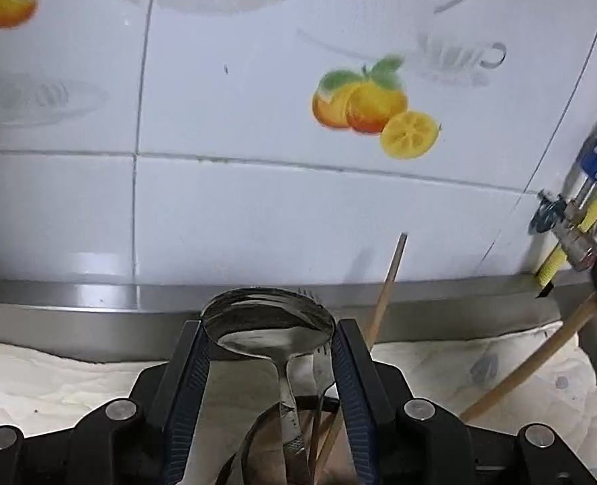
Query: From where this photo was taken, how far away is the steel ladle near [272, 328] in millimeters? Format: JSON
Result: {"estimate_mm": 130}
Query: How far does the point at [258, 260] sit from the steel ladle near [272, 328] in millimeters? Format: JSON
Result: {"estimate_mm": 187}
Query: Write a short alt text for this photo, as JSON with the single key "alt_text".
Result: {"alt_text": "A black gripper around a metal ladle standing in a container with other utensils, in front of a white tiled wall decorated with fruit."}
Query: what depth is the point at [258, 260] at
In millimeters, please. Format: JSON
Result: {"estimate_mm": 315}
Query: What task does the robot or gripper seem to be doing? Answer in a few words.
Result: Handling a ladle in a utensil holder
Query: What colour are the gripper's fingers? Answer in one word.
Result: Black
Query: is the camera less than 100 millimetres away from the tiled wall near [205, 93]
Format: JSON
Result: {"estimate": false}
